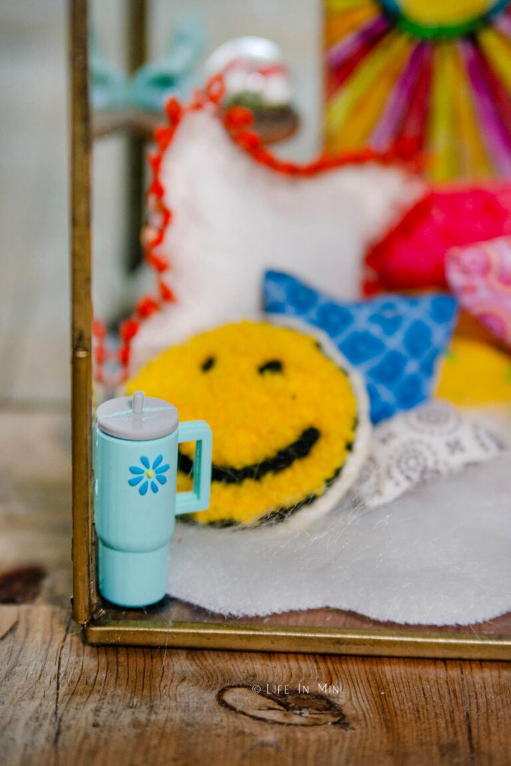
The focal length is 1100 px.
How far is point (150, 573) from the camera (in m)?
0.188
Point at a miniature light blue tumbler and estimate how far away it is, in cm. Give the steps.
Pixel: (142, 493)
Endpoints: (130, 605), (152, 398)
Span in the image = √((152 − 130)² + (605 − 398)²) = 208 px
Physical span ≈ 3.5 cm
Depth = focal length × physical span / span in the image = 1100 × 3.5 / 208 = 18.5 cm
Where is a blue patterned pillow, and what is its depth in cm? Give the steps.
Pixel: (375, 337)
Endpoints: (265, 283), (435, 364)
Span in the image = √((435 − 265)² + (364 − 283)²) = 188 px
Physical span ≈ 4.1 cm
Depth = focal length × physical span / span in the image = 1100 × 4.1 / 188 = 24.0 cm
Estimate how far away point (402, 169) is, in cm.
28.5
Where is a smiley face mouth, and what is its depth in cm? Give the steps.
Pixel: (264, 465)
Endpoints: (181, 471), (318, 439)
Span in the image = √((318 − 181)² + (471 − 439)²) = 141 px
Physical span ≈ 2.6 cm
Depth = focal length × physical span / span in the image = 1100 × 2.6 / 141 = 20.3 cm
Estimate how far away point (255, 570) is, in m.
0.195
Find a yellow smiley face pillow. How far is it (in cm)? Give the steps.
Pixel: (267, 419)
Endpoints: (183, 343), (342, 493)
Span in the image = √((342 − 183)² + (493 − 343)²) = 219 px
Physical span ≈ 4.1 cm
Depth = focal length × physical span / span in the image = 1100 × 4.1 / 219 = 20.6 cm
